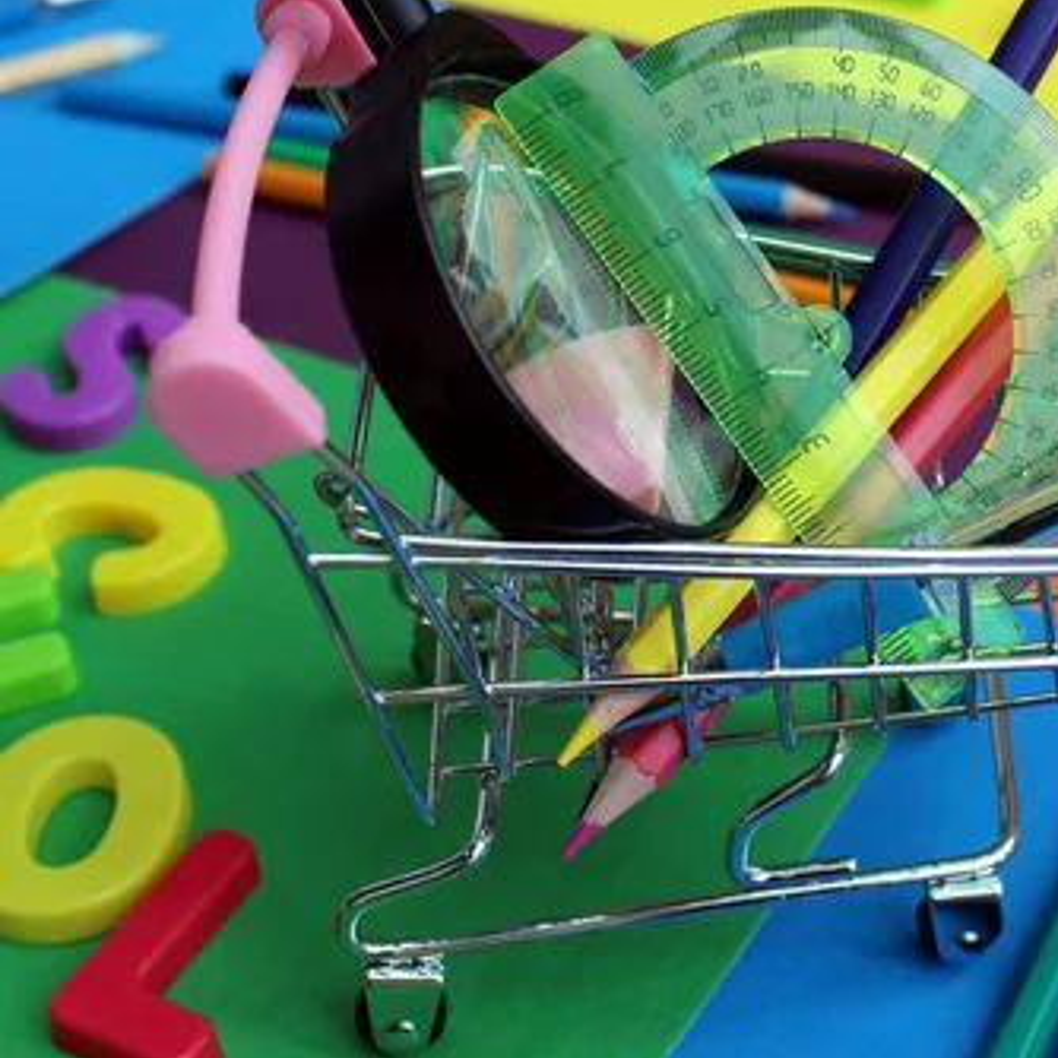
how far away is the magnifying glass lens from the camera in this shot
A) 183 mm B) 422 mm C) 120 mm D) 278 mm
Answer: B
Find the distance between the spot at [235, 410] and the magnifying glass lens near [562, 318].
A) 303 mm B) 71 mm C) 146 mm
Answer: B
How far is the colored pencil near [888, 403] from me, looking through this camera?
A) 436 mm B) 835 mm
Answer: A
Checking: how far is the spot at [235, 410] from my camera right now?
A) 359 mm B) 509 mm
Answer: A
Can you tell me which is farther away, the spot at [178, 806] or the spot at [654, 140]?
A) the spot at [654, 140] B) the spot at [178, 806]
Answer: B
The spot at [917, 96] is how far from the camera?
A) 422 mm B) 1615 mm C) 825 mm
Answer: A
